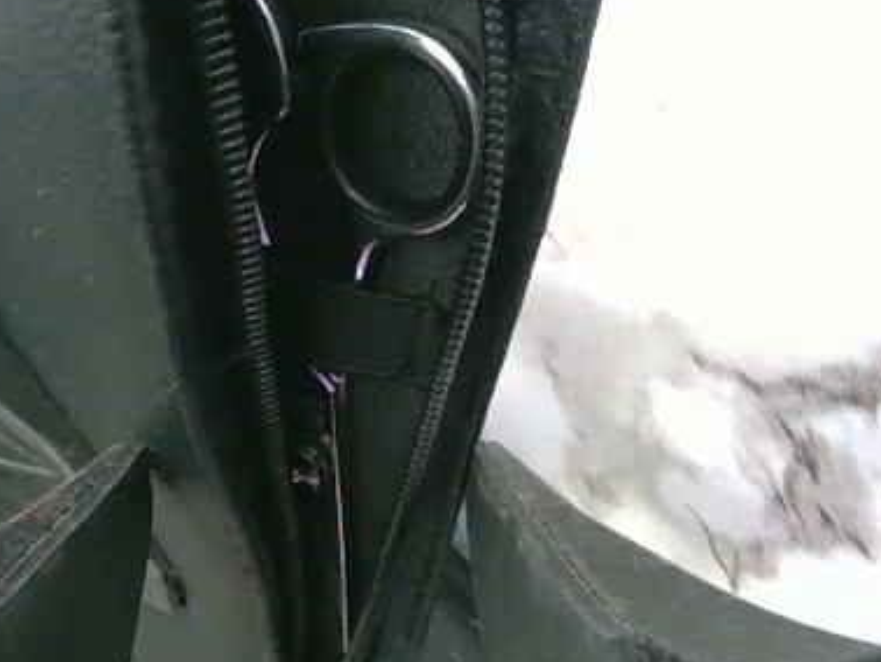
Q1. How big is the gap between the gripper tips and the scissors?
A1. Estimated at 6.7 cm.

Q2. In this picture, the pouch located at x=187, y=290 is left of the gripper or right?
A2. Left for the pouch located at x=187, y=290.

